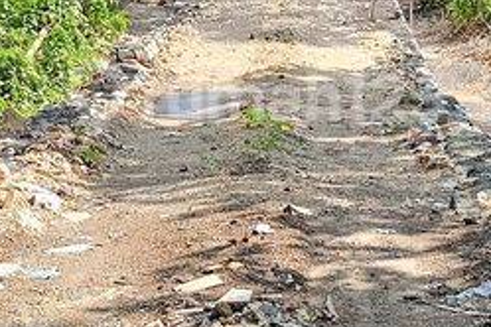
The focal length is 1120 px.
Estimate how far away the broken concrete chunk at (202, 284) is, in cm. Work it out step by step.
Opposite edges: (177, 293), (221, 275)
Actual size ≈ 25.4 cm
Size in the image = sqrt((221 - 177)^2 + (293 - 275)^2) = 48 px
Distance = focal length * actual size / size in the image = 1120 * 25.4 / 48 = 592.7 cm
